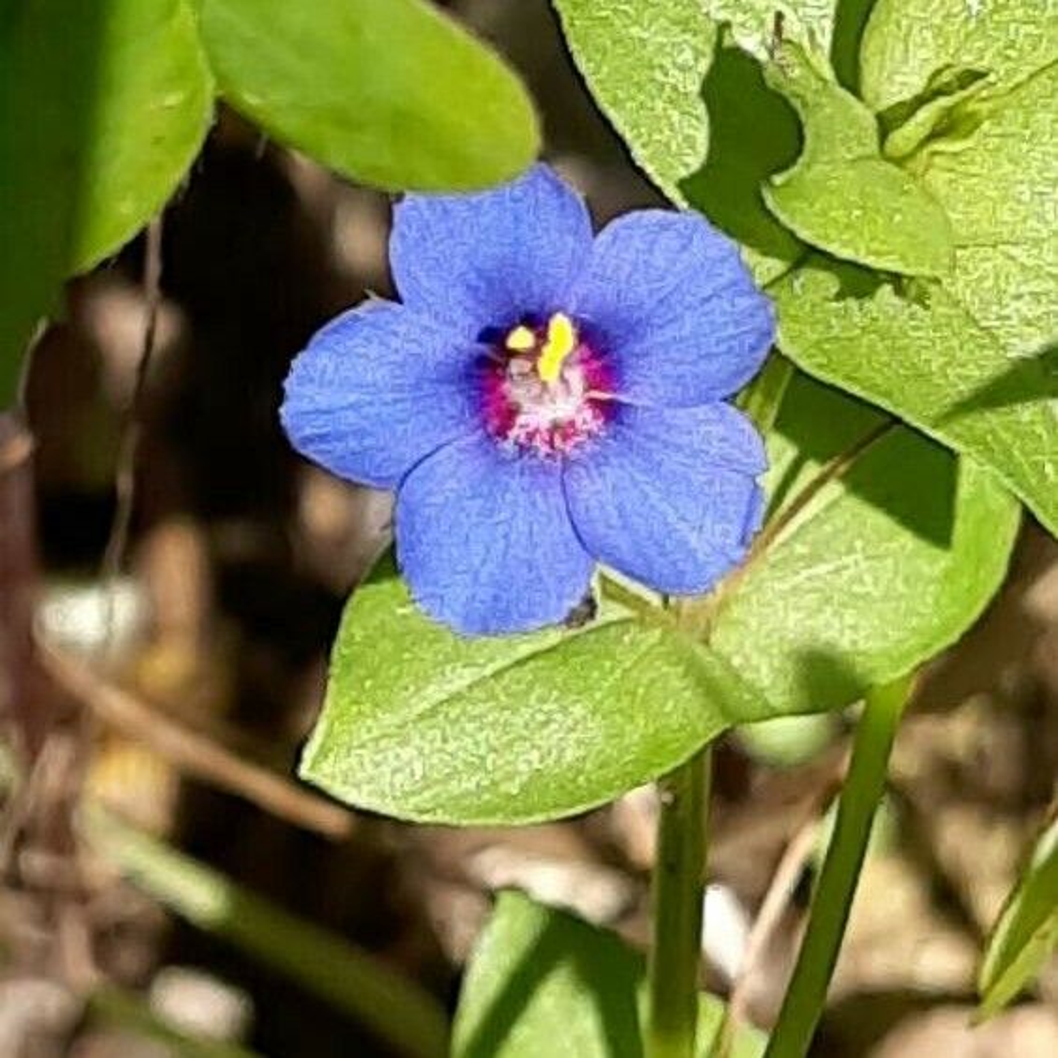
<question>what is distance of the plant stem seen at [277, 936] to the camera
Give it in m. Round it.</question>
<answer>0.10 m</answer>
